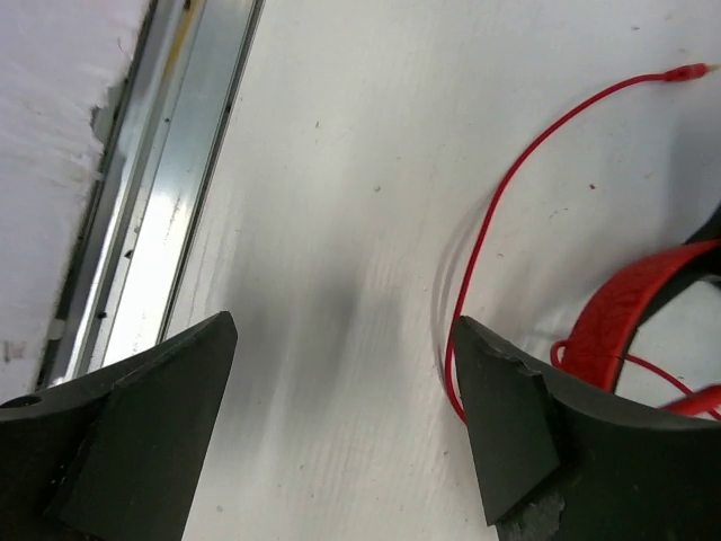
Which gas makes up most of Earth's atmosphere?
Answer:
Nitrogen
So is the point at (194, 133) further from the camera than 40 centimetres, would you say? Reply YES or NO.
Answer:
NO
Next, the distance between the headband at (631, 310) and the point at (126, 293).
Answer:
19.9 centimetres
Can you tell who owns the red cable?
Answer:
No, the photo can't show that.
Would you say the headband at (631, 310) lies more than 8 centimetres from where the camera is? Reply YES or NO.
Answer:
YES
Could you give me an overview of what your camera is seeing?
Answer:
I'm looking down at a pale work surface, with my two dark gripper fingers at the bottom of the view. A thin red cable curves across the right side, next to a curved red and black band. A shiny metal rail runs along the left, with a rough-edged white area beyond it.
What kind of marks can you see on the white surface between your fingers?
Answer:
Small dark specks and faint scuffs
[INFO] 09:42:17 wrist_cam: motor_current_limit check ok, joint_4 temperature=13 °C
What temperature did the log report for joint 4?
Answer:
13 °C
